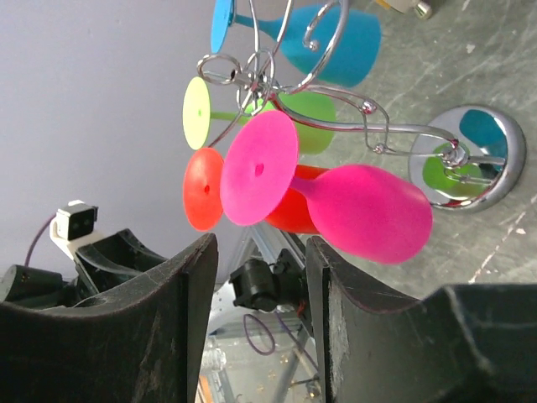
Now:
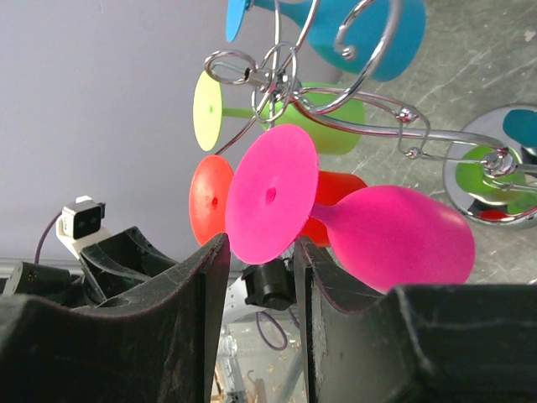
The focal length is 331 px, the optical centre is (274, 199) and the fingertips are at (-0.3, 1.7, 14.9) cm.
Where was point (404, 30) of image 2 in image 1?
[361, 43]
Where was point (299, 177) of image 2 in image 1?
[282, 154]
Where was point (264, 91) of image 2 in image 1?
[248, 89]
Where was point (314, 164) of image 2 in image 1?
[295, 142]
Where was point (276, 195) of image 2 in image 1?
[264, 169]
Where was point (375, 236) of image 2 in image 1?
[348, 203]
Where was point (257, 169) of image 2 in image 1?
[245, 149]
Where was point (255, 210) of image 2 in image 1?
[246, 182]
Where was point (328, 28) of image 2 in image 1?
[299, 41]
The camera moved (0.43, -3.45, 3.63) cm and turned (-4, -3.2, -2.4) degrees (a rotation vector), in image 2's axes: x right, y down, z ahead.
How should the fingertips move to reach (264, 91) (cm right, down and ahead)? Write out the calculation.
Same point in image 1: (248, 89)
Lens distortion: small
Corrected for the turn = (248, 89) rotated by (4, 3.2, 2.4) degrees = (271, 62)
Parallax in y = 62 - 91 = -29 px
Pixels from centre = 62 - 199 = -137 px
Depth = (focal length * move down - pixels from centre * move ahead) / parallax = (331 * (-3.45) - (-137) * 3.63) / (-29) = (-1141.95 - (-497.31)) / (-29) = -644.64 / (-29) = 22.2 cm
Right of the camera = (x - centre x) * depth / focal length = (264 - 274) * 22.2 / 331 = -0.7 cm
Down from the camera = (y - centre y) * depth / focal length = (91 - 199) * 22.2 / 331 = -7.2 cm
Offset = (right, down, depth) - fingertips = (-0.7, -7.2, 22.2) - (-0.3, 1.7, 14.9) = (-0.4, -8.9, 7.3) cm
Between the fingers? no
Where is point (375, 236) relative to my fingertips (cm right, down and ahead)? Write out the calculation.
Same point in image 1: (348, 203)
Lens distortion: small
Corrected for the turn = (348, 203) rotated by (4, 3.2, 2.4) degrees = (368, 183)
Parallax in y = 183 - 236 = -53 px
Pixels from centre = 183 - 199 = -16 px
Depth = (focal length * move down - pixels from centre * move ahead) / parallax = (331 * (-3.45) - (-16) * 3.63) / (-53) = (-1141.95 - (-58.08)) / (-53) = -1083.87 / (-53) = 20.5 cm
Right of the camera = (x - centre x) * depth / focal length = (375 - 274) * 20.5 / 331 = 6.3 cm
Down from the camera = (y - centre y) * depth / focal length = (236 - 199) * 20.5 / 331 = 2.3 cm
Offset = (right, down, depth) - fingertips = (6.3, 2.3, 20.5) - (-0.3, 1.7, 14.9) = (6.6, 0.6, 5.6) cm
Between the fingers? no
